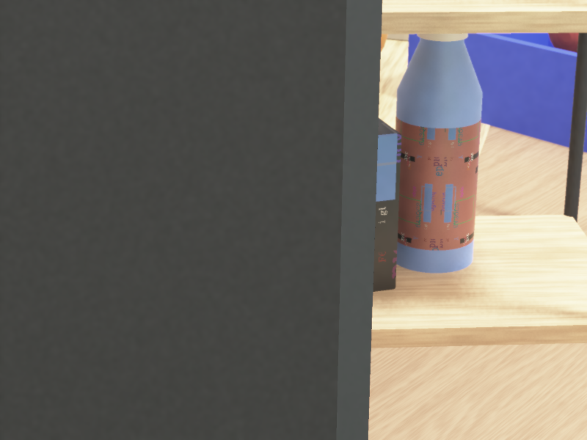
(1) Please tell me the depth of the bottle @ 438,155 as seen from the camera. Use millimeters. Roughly is fine.
Solution: 854
(2) Less than 700 millimeters between the lens and the spot at 491,268? (Y/N)
Solution: N
(3) Which is farther from the spot the photo was taken from, the spot at 40,142 or the spot at 502,326?
Solution: spot at 502,326
(4) The bottle @ 438,155 and the spot at 447,265: distance? Use millimeters. Roughly is fine.
Solution: 72
(5) Estimate depth: the spot at 447,265. Use millimeters. Roughly is fine.
Solution: 881
(6) What's the depth of the spot at 481,211 in this frame? Use millimeters. Roughly is fine.
Solution: 1016
